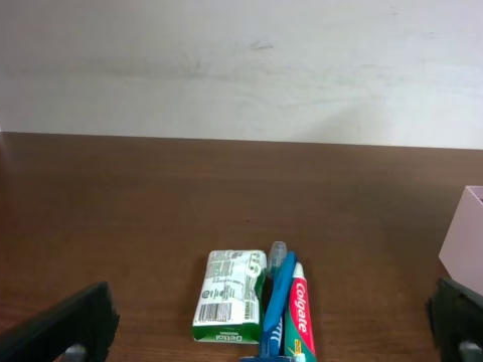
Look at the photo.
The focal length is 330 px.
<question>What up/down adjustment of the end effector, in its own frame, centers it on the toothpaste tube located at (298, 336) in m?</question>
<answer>Down: 0.144 meters</answer>
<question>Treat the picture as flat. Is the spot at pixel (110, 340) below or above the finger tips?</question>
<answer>Below</answer>
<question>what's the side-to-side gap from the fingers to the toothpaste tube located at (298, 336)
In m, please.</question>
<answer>Right: 0.017 meters</answer>
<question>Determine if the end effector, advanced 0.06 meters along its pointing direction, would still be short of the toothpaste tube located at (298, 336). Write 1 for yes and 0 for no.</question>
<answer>1</answer>
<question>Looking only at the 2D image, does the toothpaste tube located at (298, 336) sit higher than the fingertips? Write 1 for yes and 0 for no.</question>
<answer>0</answer>
